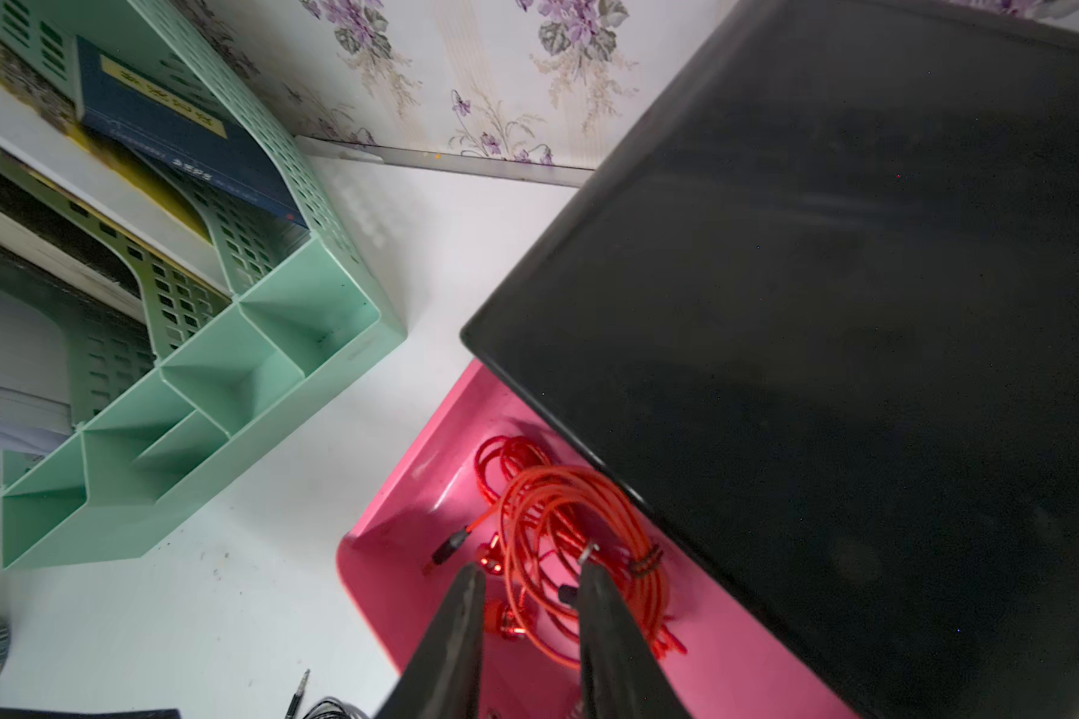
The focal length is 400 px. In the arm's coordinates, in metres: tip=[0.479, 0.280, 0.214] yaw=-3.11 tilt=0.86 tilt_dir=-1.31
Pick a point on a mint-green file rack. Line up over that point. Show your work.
Mint-green file rack: pixel (224, 374)
Going straight down, the gripper lands at: (545, 576)
Error right in the picture ≈ -0.319 m
Error up in the picture ≈ 0.128 m
Picture right, in the arm's axes = (cos(yaw), sin(yaw)) = (cos(-3.11), sin(-3.11)) = (-1.000, -0.032)
Picture up, in the arm's axes = (-sin(yaw), cos(yaw)) = (0.032, -1.000)
Move = error right × picture right + error up × picture up = -0.319 × (-1.000, -0.032) + 0.128 × (0.032, -1.000) = (0.323, -0.118) m
Target = tip + move = (0.479, 0.280) + (0.323, -0.118) = (0.802, 0.162) m
Distance to move = √(0.323² + (-0.118)²) = 0.344 m
Lined up to begin with (within 0.02 m)? 0.344 ≥ 0.02, so no
